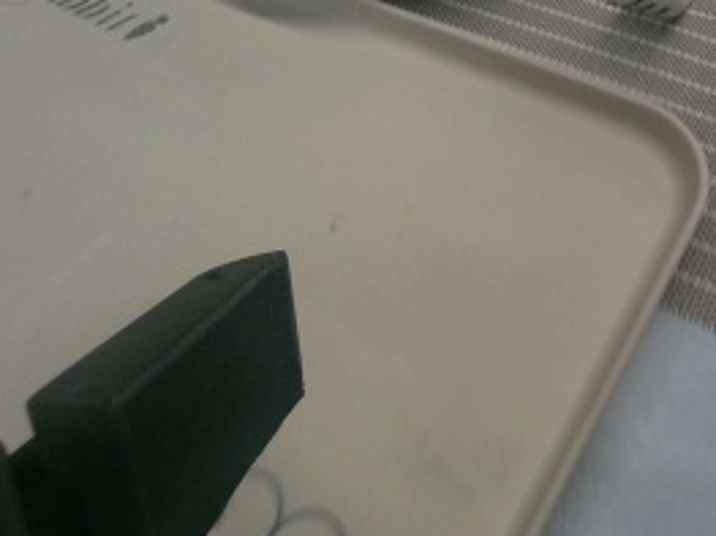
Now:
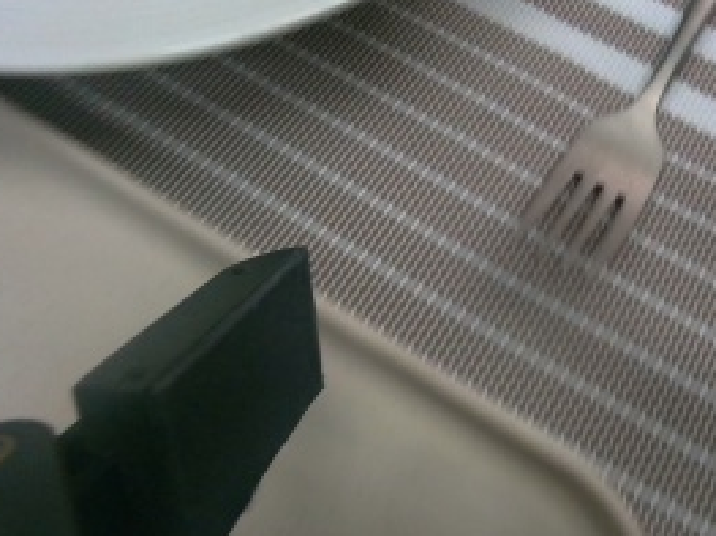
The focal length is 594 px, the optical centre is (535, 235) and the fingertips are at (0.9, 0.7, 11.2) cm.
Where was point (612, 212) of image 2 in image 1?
[663, 19]
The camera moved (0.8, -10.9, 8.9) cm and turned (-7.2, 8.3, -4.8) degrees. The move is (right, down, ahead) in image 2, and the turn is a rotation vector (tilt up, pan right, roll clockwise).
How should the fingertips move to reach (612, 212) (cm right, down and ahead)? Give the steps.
In image 1: (663, 19)
Lens distortion: small
Without the rotation = (663, 19) rotated by (7.2, -8.3, 4.8) degrees = (601, -55)
Disparity in y = -55 − 212 = -267 px
Pixels from centre = -55 − 235 = -290 px
Depth = (focal length × move down − pixels from centre × move ahead) ÷ disparity = (594 × (-10.9) − (-290) × 8.9) ÷ (-267) = (-6474.6 − (-2581)) ÷ (-267) = -3893.6 ÷ (-267) = 14.6 cm
Right of the camera = (x − centre x) × depth ÷ focal length = (612 − 535) × 14.6 ÷ 594 = 1.9 cm
Down from the camera = (y − centre y) × depth ÷ focal length = (212 − 235) × 14.6 ÷ 594 = -0.6 cm
Offset = (right, down, depth) − fingertips = (1.9, -0.6, 14.6) − (0.9, 0.7, 11.2) = (1.0, -1.3, 3.4) cm
Is that point where the fingertips would close? no
